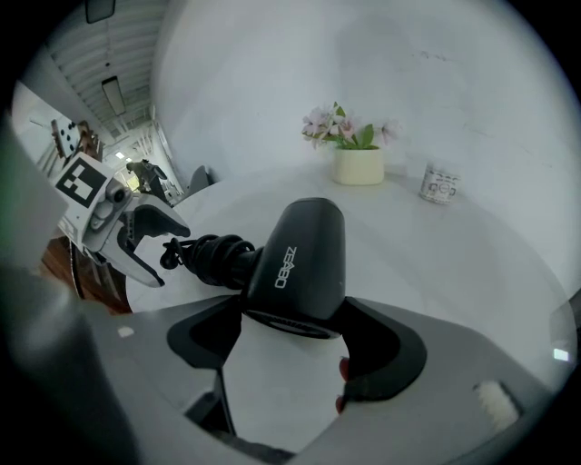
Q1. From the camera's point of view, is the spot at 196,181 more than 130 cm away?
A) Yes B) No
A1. B

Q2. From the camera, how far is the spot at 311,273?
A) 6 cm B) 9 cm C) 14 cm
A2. B

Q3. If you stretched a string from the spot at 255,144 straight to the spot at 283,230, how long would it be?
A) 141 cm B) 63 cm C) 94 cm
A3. B

